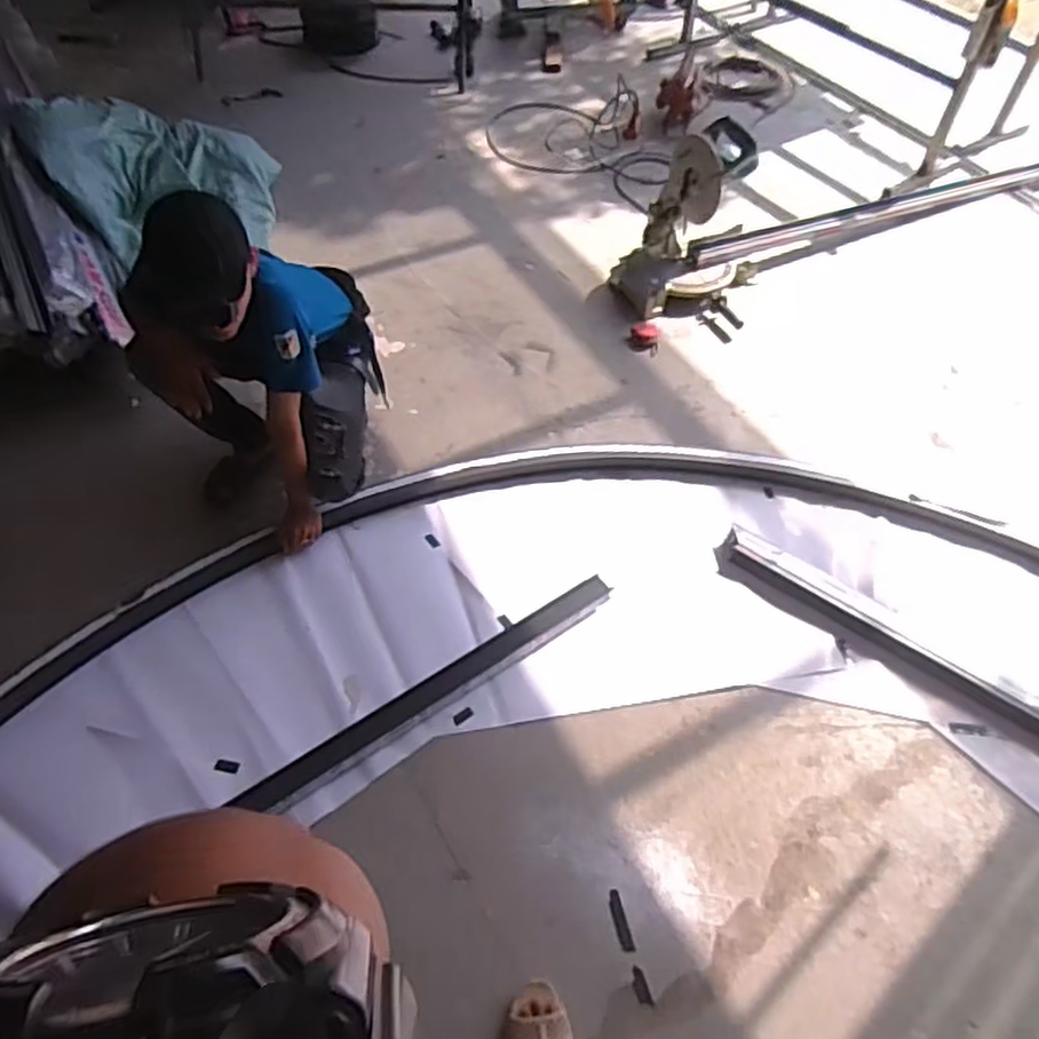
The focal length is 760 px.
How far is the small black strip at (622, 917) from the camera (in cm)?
137.9
